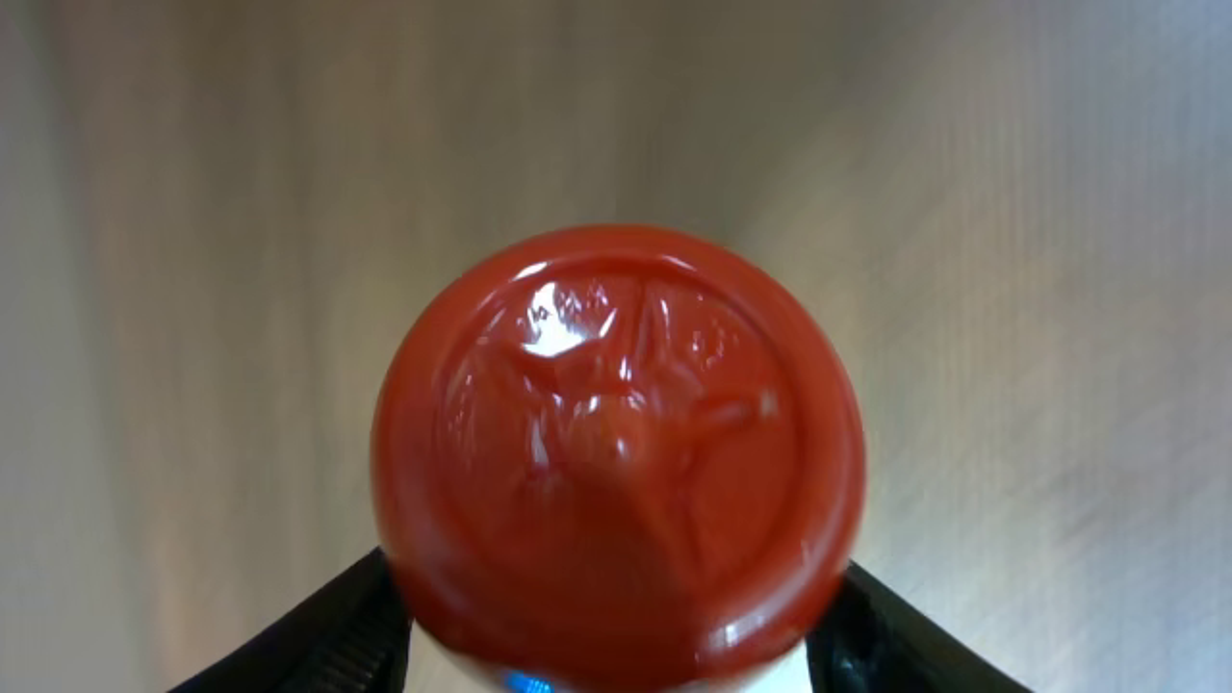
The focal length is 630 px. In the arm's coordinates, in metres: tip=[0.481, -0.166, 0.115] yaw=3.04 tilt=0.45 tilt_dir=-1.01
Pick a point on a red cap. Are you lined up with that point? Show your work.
Red cap: pixel (616, 453)
Spot straight below the gripper: (608, 574)
Offset right in the picture ≈ 0.007 m
Offset up in the picture ≈ 0.024 m
Picture right, in the arm's axes = (cos(yaw), sin(yaw)) = (cos(3.04), sin(3.04)) = (-0.995, 0.101)
Picture up, in the arm's axes = (-sin(yaw), cos(yaw)) = (-0.101, -0.995)
Move = offset right * picture right + offset up * picture up = 0.007 * (-0.995, 0.101) + 0.024 * (-0.101, -0.995) = (-0.009, -0.023) m
New position = tip + move = (0.481, -0.166) + (-0.009, -0.023) = (0.472, -0.189) m
Length of the move = sqrt((-0.009)^2 + (-0.023)^2) = 0.025 m
Lined up (within 0.02 m)? 0.025 >= 0.02, so no
